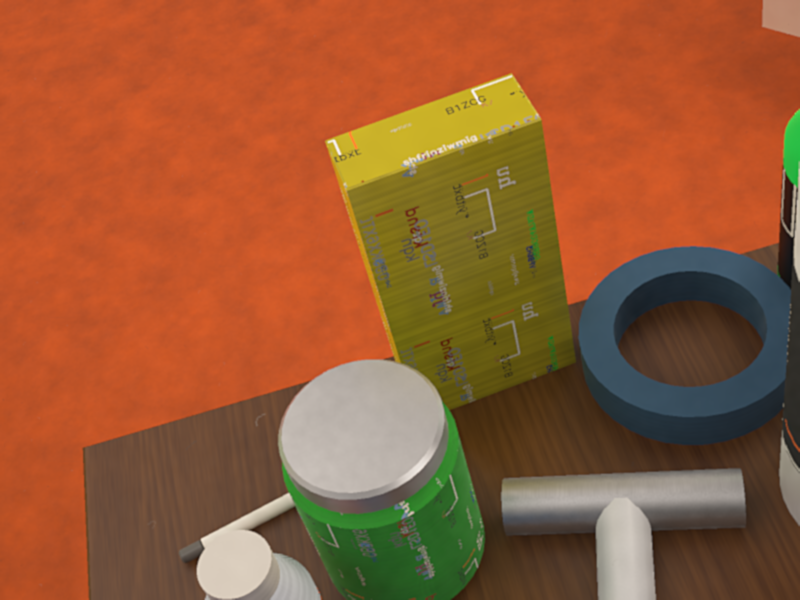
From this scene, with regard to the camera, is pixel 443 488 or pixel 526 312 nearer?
pixel 443 488

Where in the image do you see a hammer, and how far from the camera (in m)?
(624, 516), 0.557 m

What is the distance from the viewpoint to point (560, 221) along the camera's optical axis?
1650 millimetres

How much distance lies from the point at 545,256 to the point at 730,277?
0.115 metres

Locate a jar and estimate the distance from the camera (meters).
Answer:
[382, 483], 0.497 meters

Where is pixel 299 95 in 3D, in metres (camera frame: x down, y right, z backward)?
(-0.324, -0.159, -1.940)

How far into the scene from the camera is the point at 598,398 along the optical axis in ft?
2.053

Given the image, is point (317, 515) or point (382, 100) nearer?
point (317, 515)

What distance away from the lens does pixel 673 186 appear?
1.651 metres

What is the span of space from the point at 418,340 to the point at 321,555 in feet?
0.376

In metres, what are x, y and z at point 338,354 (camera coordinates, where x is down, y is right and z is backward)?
(0.070, -0.079, -1.572)

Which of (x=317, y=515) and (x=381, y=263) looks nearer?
(x=317, y=515)

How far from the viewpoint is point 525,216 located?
563 mm

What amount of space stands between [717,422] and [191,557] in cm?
26.7

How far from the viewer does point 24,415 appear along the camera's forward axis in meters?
1.608

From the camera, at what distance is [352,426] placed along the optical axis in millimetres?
519

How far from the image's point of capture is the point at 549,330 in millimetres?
625

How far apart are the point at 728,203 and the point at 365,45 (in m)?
0.682

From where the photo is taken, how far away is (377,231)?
541 millimetres
